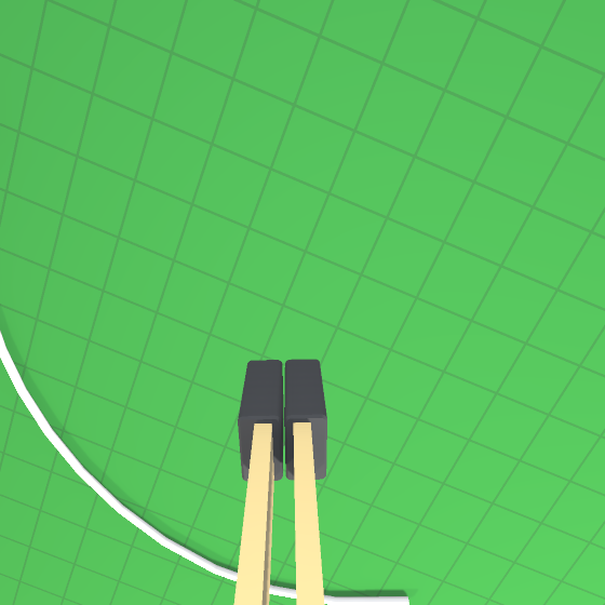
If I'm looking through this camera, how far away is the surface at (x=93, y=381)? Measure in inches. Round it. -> 10 in
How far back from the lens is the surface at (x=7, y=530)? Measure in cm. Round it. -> 28 cm
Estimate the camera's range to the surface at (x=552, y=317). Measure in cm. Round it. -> 22 cm
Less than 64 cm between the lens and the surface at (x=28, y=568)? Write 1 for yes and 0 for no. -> 1
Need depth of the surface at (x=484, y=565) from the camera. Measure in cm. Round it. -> 26 cm
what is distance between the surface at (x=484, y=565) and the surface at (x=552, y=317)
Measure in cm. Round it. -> 16 cm
